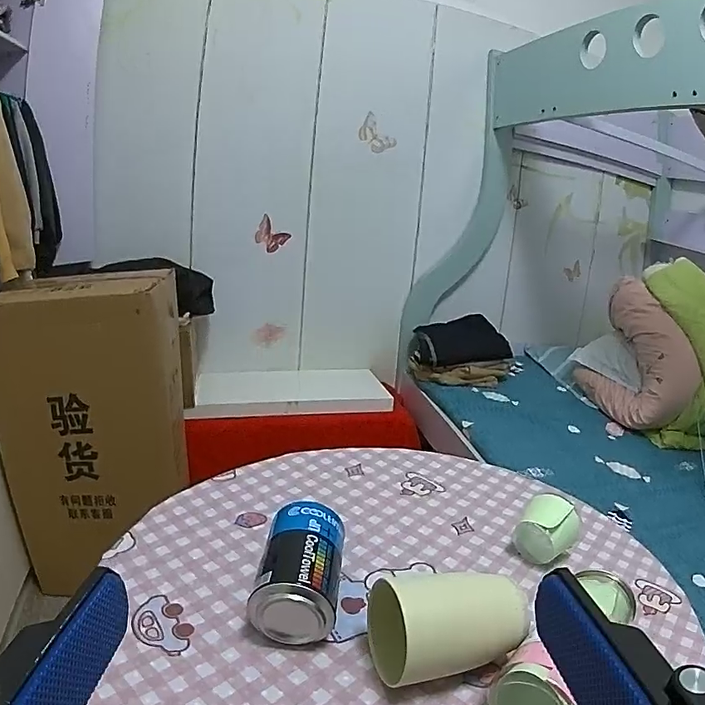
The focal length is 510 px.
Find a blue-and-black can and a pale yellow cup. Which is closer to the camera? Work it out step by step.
Blue-and-black can: at (293, 599), depth ≈ 34.8 cm
Pale yellow cup: at (432, 625), depth ≈ 31.0 cm
Compare the depths: 31.0 < 34.8
Closer: pale yellow cup
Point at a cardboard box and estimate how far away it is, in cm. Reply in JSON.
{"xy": [80, 359], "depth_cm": 102.6}
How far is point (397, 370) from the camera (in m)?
1.983
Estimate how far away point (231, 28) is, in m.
1.324
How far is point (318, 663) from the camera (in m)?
0.360
